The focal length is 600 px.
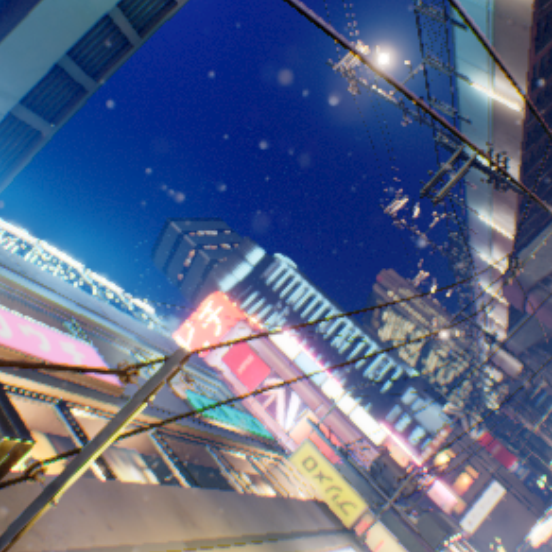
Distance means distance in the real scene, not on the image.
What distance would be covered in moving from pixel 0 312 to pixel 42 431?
179cm

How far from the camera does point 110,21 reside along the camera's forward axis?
23846 millimetres

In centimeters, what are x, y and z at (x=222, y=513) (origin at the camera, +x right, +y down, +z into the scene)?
(-84, 366, 1031)

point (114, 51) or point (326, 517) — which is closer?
point (326, 517)

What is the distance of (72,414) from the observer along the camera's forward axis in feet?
29.3

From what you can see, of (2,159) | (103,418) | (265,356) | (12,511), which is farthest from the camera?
(265,356)

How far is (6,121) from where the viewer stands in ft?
77.8

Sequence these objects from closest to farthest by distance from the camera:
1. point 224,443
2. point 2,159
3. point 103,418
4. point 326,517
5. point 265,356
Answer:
point 103,418, point 224,443, point 326,517, point 2,159, point 265,356

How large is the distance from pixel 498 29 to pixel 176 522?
46.3ft

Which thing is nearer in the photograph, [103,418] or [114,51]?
[103,418]

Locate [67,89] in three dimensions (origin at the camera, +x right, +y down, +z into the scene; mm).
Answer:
(-8758, -7903, 24621)

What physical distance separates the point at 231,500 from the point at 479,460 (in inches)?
2626

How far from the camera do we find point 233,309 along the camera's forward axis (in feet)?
192

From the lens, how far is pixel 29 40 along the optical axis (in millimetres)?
20306

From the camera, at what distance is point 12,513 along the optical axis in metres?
5.80

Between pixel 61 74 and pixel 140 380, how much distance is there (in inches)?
648

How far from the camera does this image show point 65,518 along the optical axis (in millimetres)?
6431

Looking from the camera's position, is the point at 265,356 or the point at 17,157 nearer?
the point at 17,157

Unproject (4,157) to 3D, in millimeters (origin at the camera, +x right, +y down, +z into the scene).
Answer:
(-11232, -5020, 24788)

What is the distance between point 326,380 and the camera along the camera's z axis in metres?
55.4

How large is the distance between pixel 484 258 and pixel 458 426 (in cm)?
4653

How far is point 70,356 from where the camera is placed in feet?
32.4

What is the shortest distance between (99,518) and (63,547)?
0.95m
